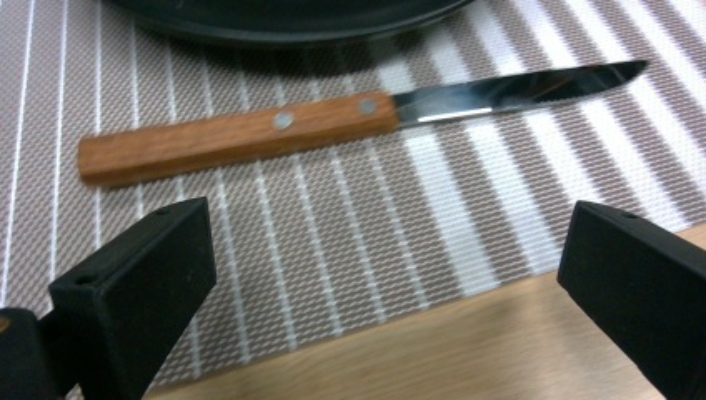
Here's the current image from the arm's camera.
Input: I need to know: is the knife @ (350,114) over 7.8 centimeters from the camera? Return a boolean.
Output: true
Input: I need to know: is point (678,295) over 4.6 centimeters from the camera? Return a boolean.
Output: true
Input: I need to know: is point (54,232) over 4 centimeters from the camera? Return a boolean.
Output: true
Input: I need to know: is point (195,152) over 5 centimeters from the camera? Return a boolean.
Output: true
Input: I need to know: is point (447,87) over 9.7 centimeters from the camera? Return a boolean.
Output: true
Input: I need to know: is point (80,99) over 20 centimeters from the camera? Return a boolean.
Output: false
